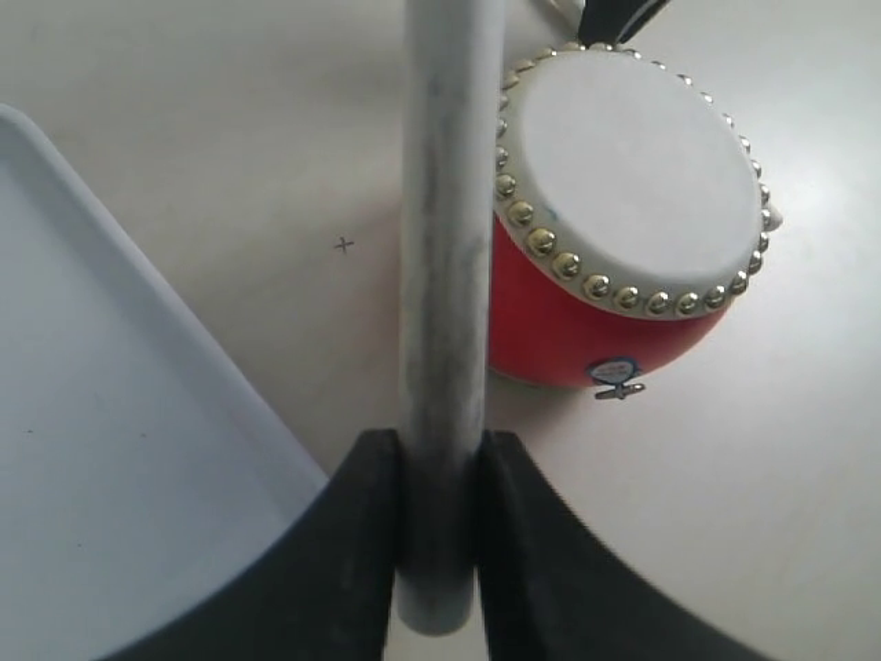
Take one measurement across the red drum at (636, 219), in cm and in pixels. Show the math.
Real size ≈ 13.8 cm
Edge pixels: (629, 394), (644, 59)
Size in pixels = √((644 − 629)² + (394 − 59)²) = 335 px
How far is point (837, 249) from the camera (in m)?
0.424
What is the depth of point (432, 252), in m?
0.098
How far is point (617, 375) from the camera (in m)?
0.266
